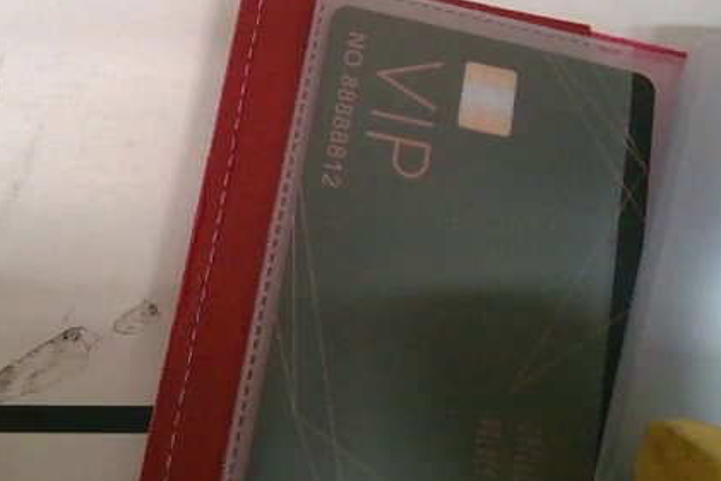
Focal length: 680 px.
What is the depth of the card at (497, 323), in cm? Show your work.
True span ≈ 5.0 cm
Endpoints: (281, 289), (619, 343)
Span in pixels = √((619 − 281)² + (343 − 289)²) = 342 px
Distance from the camera = focal length × true span / span in pixels = 680 × 5.0 / 342 = 9.9 cm
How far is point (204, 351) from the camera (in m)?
0.10
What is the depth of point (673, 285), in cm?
10.0
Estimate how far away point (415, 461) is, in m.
0.09
